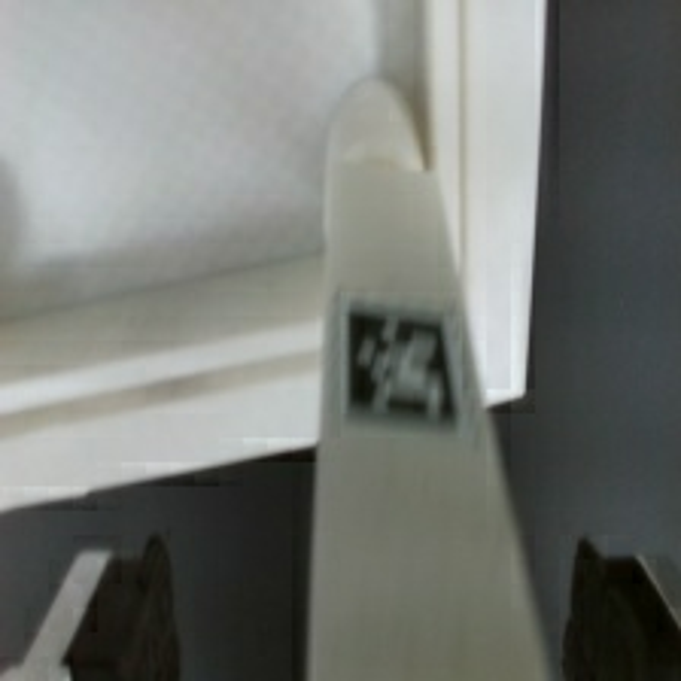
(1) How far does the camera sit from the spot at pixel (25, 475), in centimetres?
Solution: ~18.7 cm.
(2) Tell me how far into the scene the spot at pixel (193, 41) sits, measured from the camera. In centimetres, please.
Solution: ~15.6 cm.
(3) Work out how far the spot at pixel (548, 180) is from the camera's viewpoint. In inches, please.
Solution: ~6.9 in.
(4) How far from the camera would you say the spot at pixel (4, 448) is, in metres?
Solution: ~0.183 m.
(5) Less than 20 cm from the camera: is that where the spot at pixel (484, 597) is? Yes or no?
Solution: Yes.
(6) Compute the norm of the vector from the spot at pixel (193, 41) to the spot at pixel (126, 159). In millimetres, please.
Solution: ~36 mm.
